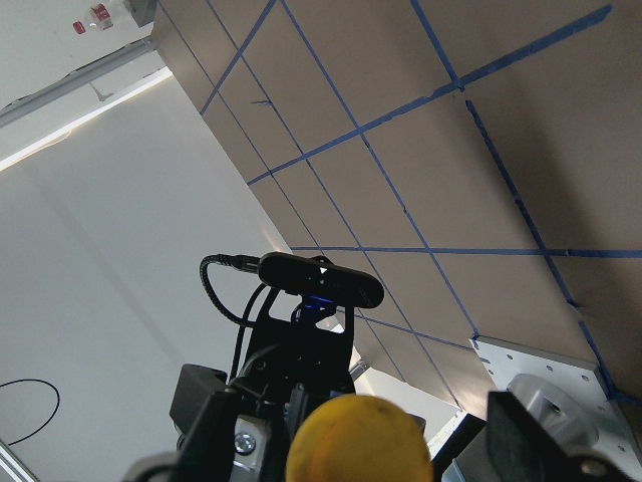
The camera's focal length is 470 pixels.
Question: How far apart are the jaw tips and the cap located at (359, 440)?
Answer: Roughly 0.035 m.

